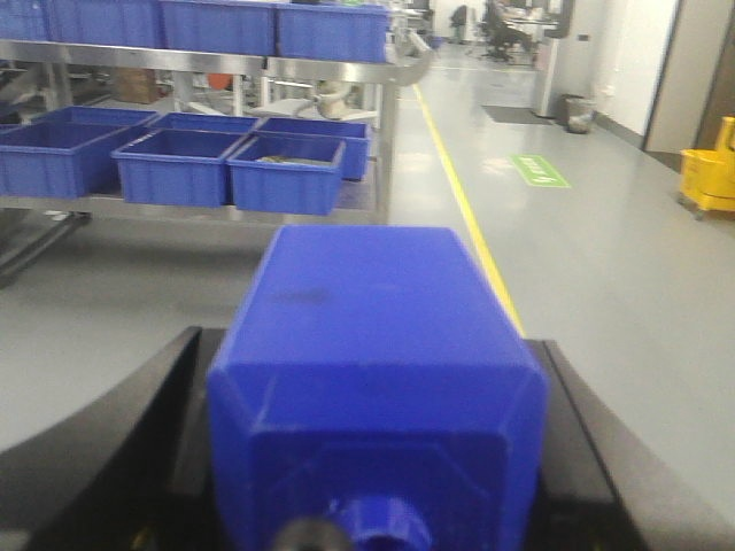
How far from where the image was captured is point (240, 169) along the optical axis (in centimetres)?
175.8

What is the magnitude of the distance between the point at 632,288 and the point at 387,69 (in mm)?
1342

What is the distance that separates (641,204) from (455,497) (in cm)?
346.8

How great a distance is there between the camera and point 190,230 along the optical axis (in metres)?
2.540

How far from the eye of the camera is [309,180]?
177.0 centimetres

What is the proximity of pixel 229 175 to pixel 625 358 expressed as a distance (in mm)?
1400

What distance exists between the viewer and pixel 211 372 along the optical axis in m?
0.074

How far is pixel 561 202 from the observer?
122.83 inches

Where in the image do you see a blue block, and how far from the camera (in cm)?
[368,299], 9.3 cm

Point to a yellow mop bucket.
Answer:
(709, 185)

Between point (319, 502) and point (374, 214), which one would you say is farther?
point (374, 214)

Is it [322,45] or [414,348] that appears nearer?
[414,348]

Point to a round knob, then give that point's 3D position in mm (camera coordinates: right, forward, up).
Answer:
[373, 522], at (2, 68, -32)

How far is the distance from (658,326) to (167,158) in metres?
1.755

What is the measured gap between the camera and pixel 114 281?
209.6cm

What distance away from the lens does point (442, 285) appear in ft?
0.321

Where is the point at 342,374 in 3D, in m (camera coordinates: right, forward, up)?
(-0.001, 0.073, -0.016)

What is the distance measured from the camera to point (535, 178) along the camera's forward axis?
348.1 cm

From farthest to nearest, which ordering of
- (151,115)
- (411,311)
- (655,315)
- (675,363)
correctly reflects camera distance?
(151,115)
(655,315)
(675,363)
(411,311)

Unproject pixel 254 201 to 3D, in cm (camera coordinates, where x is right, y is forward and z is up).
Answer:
(-31.8, 180.3, 16.0)
